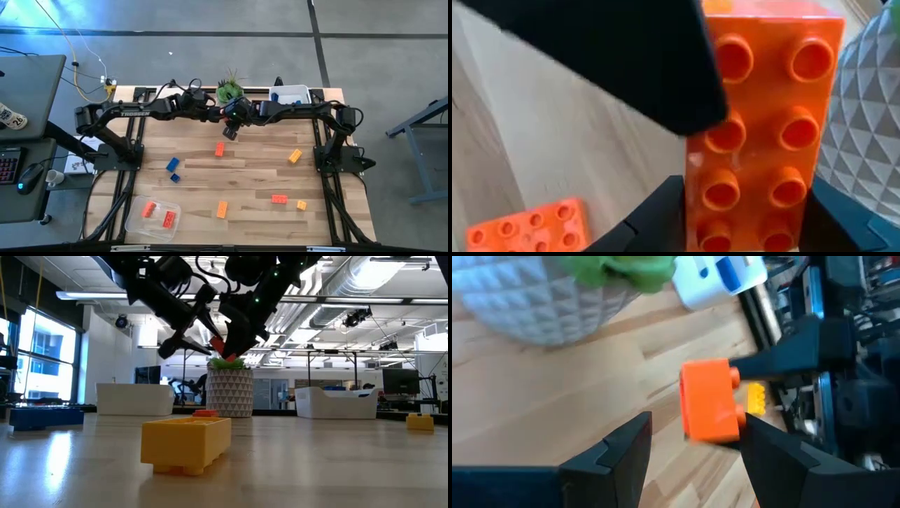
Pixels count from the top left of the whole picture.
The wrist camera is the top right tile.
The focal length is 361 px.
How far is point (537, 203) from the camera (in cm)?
23.2
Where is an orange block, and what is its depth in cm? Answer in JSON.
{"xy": [763, 127], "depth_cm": 8.0}
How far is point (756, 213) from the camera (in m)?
0.090
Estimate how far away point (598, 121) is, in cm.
25.3
